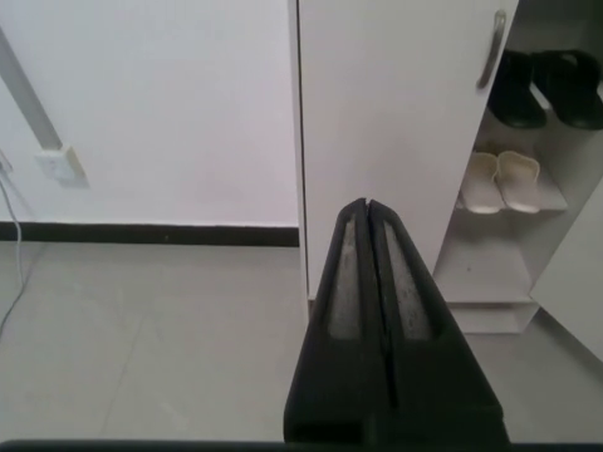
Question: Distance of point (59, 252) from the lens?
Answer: 1.183 meters

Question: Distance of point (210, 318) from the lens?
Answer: 1.021 meters

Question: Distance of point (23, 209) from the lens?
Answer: 1.137 meters

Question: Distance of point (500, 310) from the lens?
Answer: 0.984 meters

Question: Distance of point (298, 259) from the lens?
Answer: 1.131 meters

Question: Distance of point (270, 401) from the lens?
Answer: 0.879 meters

